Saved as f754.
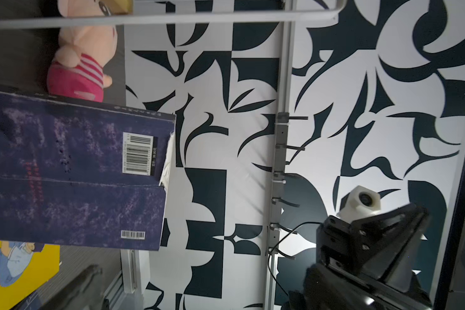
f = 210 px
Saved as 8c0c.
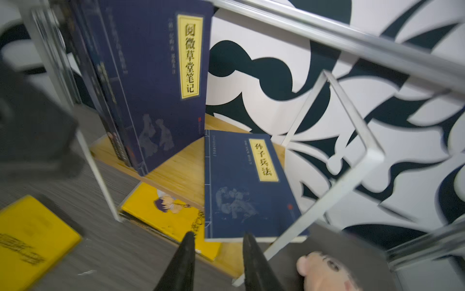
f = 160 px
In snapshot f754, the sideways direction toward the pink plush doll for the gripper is left.
